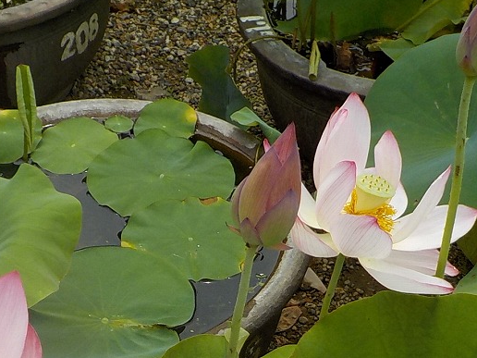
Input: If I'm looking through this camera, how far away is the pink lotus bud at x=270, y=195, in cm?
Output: 66.9 cm
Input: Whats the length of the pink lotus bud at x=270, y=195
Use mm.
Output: 75 mm
